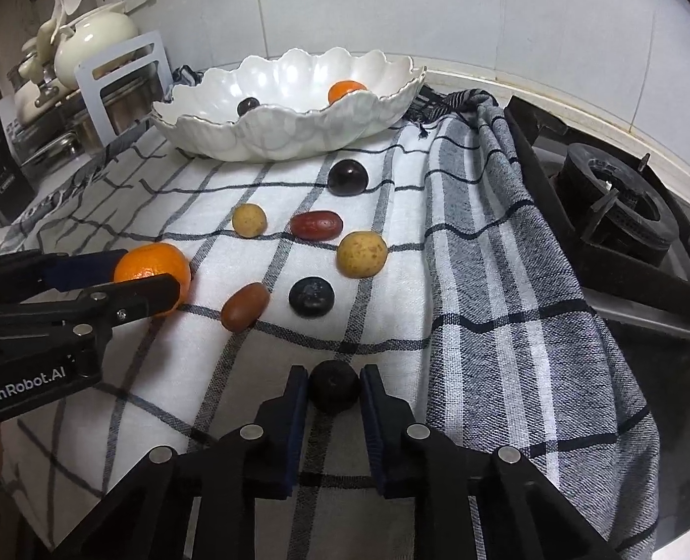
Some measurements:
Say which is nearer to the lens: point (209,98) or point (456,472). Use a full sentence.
Point (209,98) and point (456,472) differ in depth, and the closer of them is point (456,472).
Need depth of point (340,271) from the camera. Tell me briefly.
The camera is separated from point (340,271) by 17.1 cm.
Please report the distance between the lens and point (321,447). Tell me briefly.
The camera is separated from point (321,447) by 11.3 cm.
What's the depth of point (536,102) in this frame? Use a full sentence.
The distance between the camera and point (536,102) comes out to 31.9 cm.
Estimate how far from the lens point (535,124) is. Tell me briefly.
Point (535,124) sits 21.1 cm from the camera.
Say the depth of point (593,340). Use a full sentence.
Seen from the camera, point (593,340) lies at a depth of 10.2 cm.
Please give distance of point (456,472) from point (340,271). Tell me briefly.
The estimated distance from point (340,271) to point (456,472) is 12.6 cm.
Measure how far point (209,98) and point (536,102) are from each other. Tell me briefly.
The distance separating point (209,98) and point (536,102) is roughly 44.5 cm.
